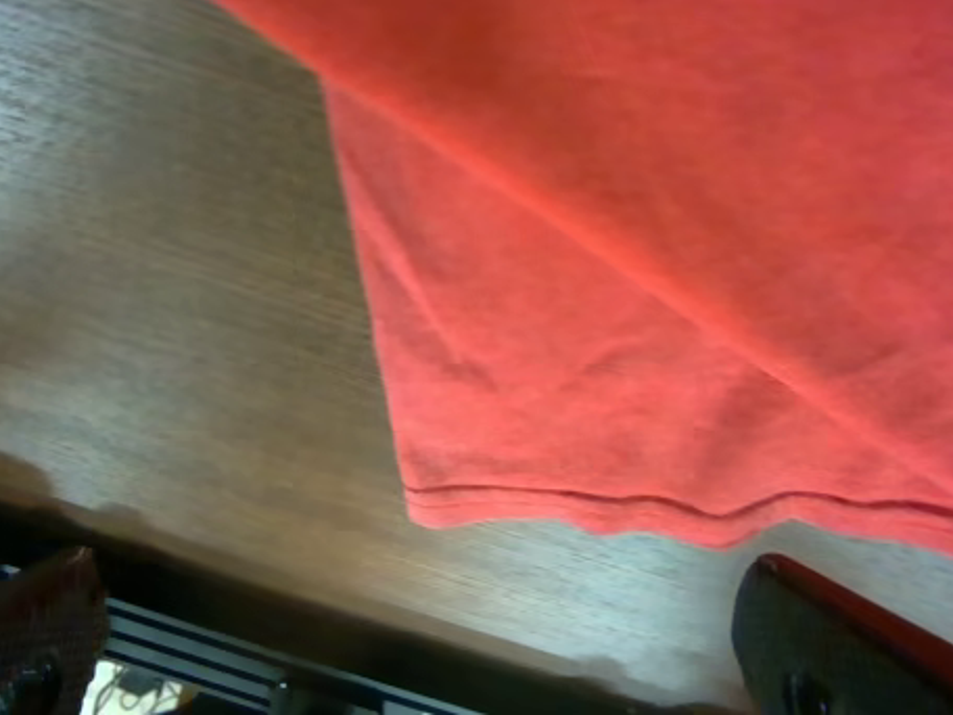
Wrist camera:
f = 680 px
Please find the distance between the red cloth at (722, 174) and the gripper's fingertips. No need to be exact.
about 107 mm

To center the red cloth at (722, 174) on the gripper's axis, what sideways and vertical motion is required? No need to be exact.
right by 64 mm / up by 43 mm

